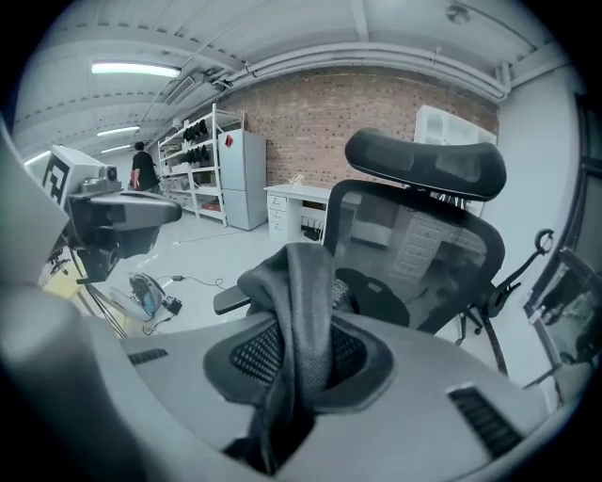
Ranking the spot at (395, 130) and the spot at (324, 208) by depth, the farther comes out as the spot at (324, 208).
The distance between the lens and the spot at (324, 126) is one hundred fifty-eight centimetres.
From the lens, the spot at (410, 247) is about thirty-two centimetres away.
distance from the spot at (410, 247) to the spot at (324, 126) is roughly one hundred ninety-six centimetres
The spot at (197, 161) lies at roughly one hundred ninety-three centimetres from the camera.
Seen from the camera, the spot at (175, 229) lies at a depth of two hundred nine centimetres.
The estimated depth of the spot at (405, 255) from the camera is thirty-three centimetres.
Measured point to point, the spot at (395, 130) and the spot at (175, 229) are three hundred sixty-nine centimetres apart.
